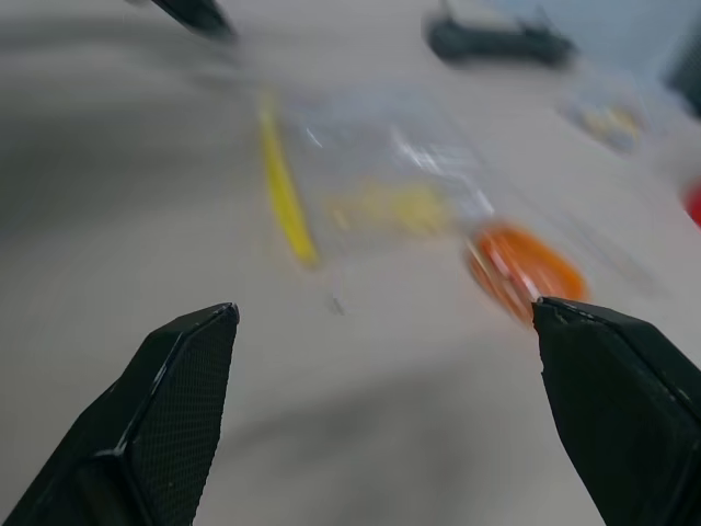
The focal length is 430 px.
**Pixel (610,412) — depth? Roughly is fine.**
~68mm.

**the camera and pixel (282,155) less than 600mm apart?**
Yes.

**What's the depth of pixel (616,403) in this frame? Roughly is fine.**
~67mm.

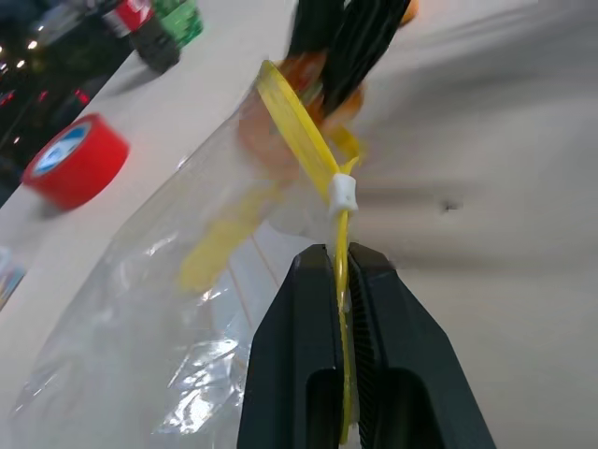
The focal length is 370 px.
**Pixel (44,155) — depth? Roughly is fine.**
~408mm.

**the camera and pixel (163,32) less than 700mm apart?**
Yes.

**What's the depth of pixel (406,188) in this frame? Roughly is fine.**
~187mm.

